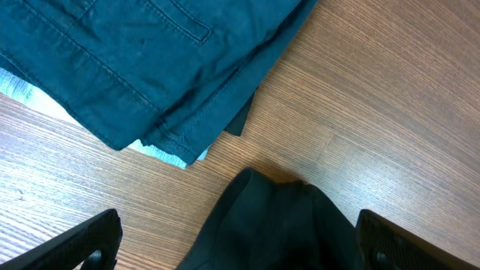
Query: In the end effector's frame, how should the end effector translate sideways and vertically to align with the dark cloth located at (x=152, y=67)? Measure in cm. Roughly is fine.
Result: You'd move 6 cm to the left and 4 cm up.
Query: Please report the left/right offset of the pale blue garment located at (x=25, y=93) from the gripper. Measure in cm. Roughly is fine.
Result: About 18 cm to the left, I think.
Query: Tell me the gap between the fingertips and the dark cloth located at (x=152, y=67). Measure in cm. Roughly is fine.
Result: It measures 12 cm.
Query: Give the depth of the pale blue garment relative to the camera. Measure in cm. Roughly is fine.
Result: It's 20 cm away.
